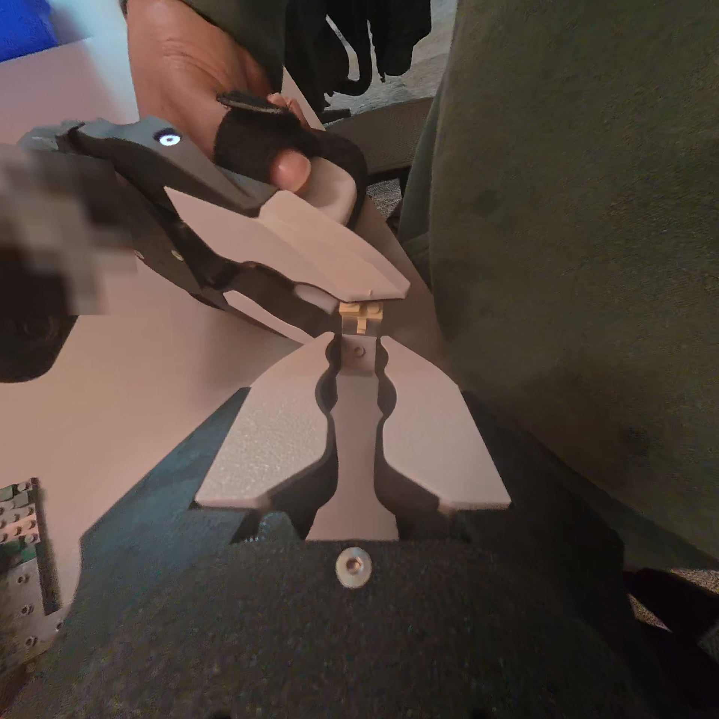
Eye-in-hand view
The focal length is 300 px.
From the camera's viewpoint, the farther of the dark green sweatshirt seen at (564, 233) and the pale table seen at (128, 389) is the pale table.
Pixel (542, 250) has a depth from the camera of 131mm.
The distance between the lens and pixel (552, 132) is 113mm.
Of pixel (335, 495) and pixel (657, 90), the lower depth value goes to pixel (657, 90).
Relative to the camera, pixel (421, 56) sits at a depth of 1383mm.
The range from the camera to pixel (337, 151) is 123mm.
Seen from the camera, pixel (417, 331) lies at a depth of 228mm.
